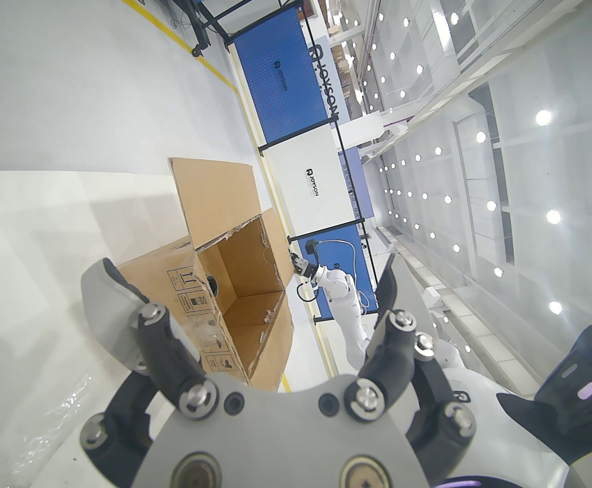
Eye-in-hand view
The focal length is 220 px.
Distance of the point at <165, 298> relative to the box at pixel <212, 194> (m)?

0.17

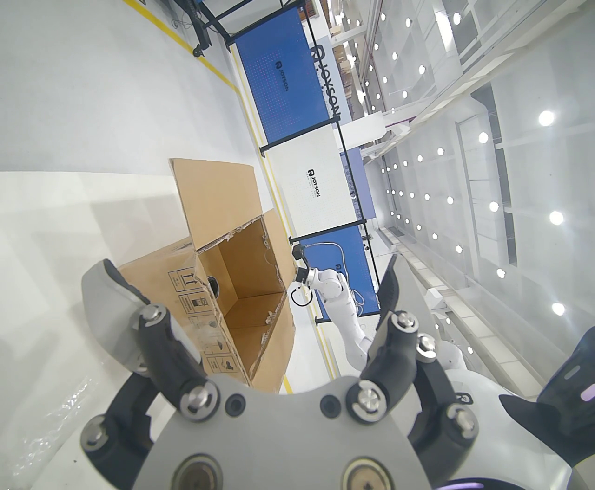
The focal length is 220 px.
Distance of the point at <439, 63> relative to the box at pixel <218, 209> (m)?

6.14

